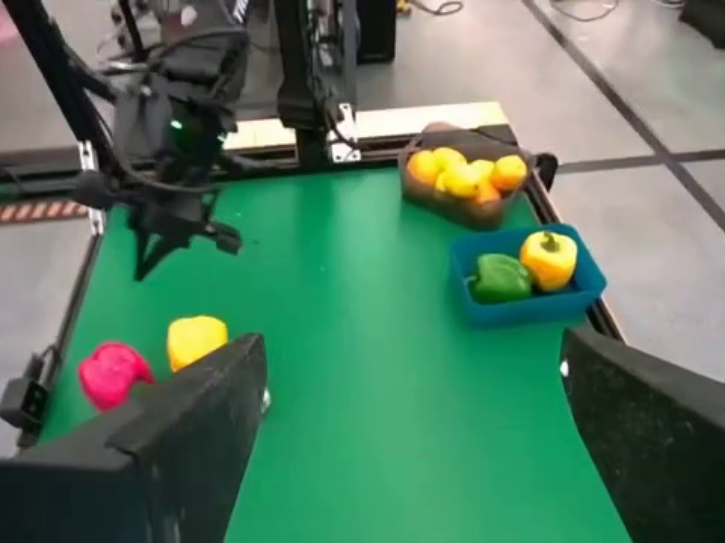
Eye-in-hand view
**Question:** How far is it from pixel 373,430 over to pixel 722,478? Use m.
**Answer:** 0.54 meters

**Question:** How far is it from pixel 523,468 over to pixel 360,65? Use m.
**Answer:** 2.70 meters

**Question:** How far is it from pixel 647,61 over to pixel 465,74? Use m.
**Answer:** 1.05 meters

